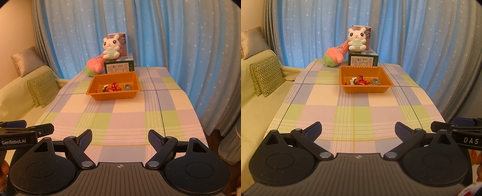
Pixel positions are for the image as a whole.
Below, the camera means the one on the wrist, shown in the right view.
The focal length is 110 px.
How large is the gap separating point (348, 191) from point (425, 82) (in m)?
1.317

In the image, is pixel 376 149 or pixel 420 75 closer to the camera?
pixel 376 149

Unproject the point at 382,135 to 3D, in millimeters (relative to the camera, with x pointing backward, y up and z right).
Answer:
(-385, -144, 86)

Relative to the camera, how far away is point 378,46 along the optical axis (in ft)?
3.187

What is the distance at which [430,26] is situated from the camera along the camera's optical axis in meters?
0.716

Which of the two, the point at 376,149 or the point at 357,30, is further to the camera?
the point at 357,30

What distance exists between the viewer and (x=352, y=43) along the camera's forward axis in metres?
0.702

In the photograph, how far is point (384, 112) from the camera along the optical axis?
18.86 inches

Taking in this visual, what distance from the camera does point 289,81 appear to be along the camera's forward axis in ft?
3.933

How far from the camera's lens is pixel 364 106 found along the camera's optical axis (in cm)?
50.5

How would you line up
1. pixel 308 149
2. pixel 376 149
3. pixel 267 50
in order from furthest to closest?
pixel 267 50 → pixel 376 149 → pixel 308 149

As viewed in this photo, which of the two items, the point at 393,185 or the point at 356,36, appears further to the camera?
the point at 356,36

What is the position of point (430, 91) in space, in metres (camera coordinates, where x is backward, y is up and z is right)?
(-1.142, 0.051, 0.857)

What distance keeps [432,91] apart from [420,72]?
13.06 inches

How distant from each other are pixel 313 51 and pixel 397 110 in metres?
1.117

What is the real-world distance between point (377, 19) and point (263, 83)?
1295 mm

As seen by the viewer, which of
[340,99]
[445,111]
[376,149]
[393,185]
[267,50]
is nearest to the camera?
[393,185]

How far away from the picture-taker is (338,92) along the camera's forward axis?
572mm

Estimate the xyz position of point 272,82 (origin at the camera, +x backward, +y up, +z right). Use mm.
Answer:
(-997, 143, -982)

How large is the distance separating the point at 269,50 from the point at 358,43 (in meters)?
1.252

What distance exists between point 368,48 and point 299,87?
64.3 centimetres

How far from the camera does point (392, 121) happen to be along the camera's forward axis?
17.35 inches

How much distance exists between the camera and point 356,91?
0.561 metres
